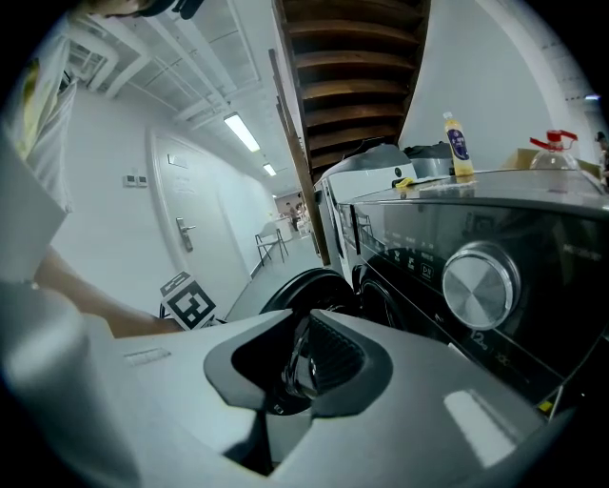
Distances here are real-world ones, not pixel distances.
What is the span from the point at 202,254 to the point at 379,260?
5.464 ft

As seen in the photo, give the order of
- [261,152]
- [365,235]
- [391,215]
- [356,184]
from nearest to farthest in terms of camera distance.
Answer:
[391,215] < [365,235] < [356,184] < [261,152]

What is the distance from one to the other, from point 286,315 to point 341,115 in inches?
62.75

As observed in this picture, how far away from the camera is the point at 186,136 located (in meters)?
1.25

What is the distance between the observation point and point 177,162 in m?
1.14

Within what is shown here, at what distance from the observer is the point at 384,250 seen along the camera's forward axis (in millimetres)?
214

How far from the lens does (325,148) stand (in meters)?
1.36

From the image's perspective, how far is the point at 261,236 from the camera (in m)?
2.82

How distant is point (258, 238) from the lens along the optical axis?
2.89 meters

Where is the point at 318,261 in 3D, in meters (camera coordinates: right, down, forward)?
(0.222, 0.295, 2.136)

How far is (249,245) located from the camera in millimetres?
2564

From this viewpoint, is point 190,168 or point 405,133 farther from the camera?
point 190,168

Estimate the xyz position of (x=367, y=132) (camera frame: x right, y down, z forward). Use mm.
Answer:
(697, -1180, 1269)

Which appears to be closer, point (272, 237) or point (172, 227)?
point (172, 227)

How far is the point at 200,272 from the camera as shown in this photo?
1278 mm

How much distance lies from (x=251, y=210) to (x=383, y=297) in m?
3.15

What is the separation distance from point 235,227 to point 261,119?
5.850 feet
